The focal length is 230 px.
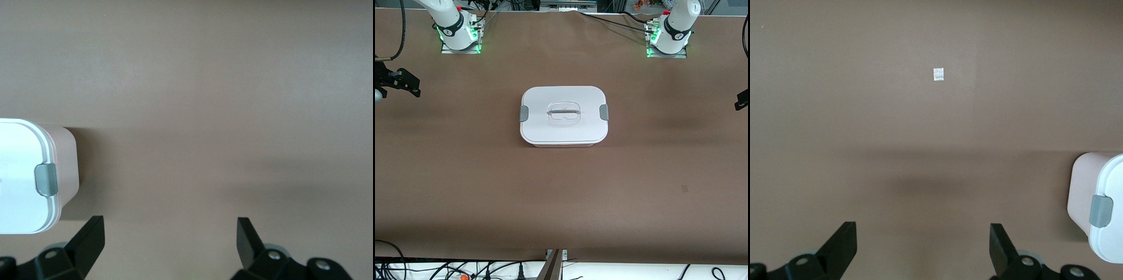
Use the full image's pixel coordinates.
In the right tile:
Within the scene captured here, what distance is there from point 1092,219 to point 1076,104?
274 mm

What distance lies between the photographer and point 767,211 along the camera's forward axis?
59.6 cm

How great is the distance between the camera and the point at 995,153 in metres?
0.58

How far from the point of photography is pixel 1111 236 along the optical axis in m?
0.47

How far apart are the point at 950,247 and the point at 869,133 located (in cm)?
38.3

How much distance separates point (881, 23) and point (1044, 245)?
717 millimetres

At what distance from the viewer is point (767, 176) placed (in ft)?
1.90

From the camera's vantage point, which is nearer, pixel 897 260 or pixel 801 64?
pixel 801 64

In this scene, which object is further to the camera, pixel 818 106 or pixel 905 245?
pixel 905 245

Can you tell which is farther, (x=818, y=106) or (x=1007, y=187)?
(x=1007, y=187)

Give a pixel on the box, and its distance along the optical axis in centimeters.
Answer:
(1085, 192), 51.2 centimeters

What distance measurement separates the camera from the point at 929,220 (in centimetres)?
61.2

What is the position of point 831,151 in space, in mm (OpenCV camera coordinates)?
(-271, 24, 570)

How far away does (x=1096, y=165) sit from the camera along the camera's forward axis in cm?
48.1

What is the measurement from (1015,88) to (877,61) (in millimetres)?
339

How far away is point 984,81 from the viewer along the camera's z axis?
0.54 meters

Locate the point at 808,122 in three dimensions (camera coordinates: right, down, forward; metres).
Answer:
(-0.322, -0.049, 0.554)

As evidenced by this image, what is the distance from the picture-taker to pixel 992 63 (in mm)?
537
